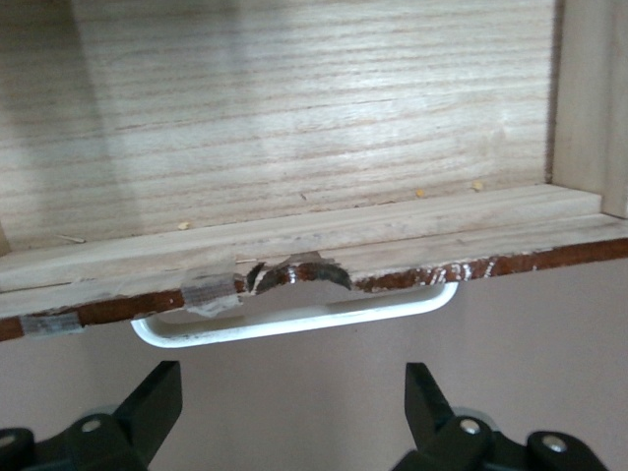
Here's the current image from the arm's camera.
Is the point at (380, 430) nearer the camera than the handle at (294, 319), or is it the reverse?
the handle at (294, 319)
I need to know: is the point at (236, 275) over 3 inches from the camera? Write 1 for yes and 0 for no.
1
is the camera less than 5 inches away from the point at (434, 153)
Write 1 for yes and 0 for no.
0
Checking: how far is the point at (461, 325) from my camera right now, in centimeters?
35.8 centimeters
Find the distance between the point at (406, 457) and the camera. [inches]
3.3 inches
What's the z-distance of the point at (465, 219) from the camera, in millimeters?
181 millimeters
